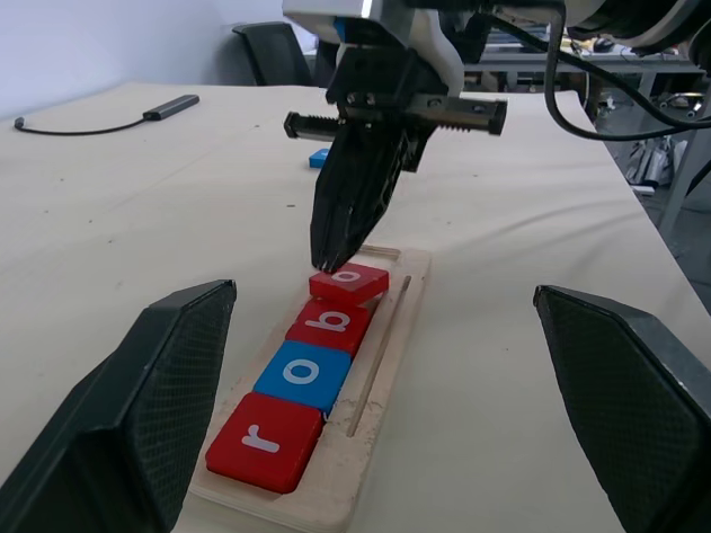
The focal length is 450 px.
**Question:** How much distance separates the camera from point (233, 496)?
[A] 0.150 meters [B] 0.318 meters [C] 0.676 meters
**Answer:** [A] 0.150 meters

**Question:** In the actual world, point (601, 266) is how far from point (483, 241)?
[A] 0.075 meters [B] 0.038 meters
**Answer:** [A] 0.075 meters

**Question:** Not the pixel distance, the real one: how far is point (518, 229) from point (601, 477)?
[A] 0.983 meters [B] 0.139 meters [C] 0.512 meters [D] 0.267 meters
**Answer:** [D] 0.267 meters

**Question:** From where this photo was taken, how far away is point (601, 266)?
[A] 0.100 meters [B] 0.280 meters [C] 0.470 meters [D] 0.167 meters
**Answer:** [B] 0.280 meters

